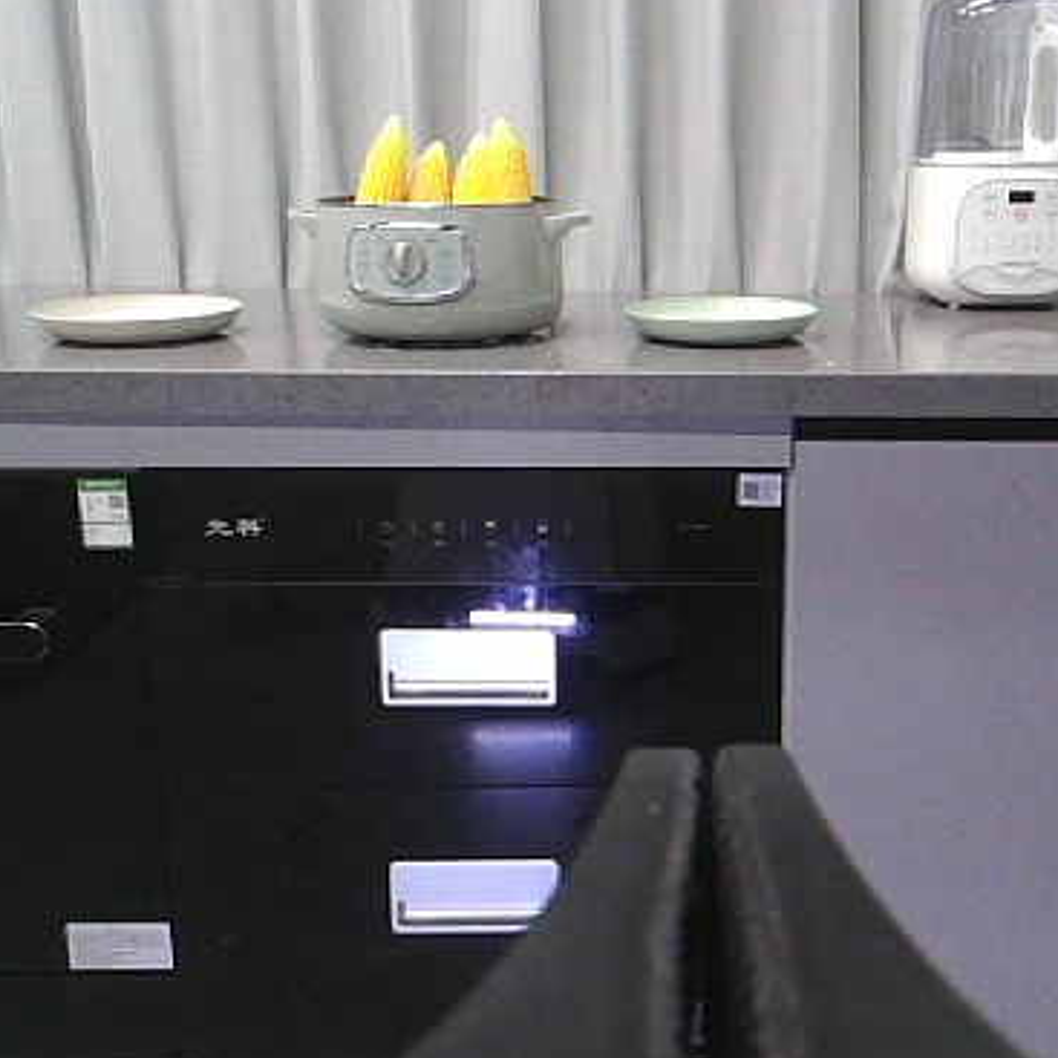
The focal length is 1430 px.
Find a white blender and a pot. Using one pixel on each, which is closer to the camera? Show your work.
White blender: pixel (996, 188), depth ≈ 161.9 cm
Pot: pixel (407, 269), depth ≈ 131.5 cm
Comparison: 131.5 < 161.9
Closer to the camera: pot
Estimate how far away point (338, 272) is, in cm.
135.7
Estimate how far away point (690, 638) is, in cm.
132.1
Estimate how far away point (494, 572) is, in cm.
130.2
